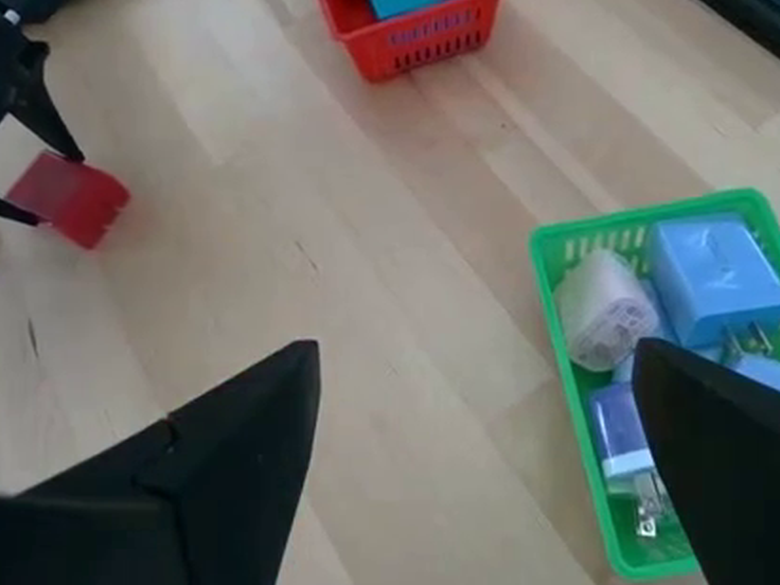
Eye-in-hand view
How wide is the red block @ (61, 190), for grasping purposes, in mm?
43 millimeters.
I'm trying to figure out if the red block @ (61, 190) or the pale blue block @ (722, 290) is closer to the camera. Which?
The pale blue block.
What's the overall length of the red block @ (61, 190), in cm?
6.1 centimeters.
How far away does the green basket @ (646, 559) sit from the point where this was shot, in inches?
9.1 inches.
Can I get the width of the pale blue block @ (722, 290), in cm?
4.8 centimeters.
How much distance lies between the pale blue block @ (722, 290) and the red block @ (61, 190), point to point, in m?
0.377 meters.
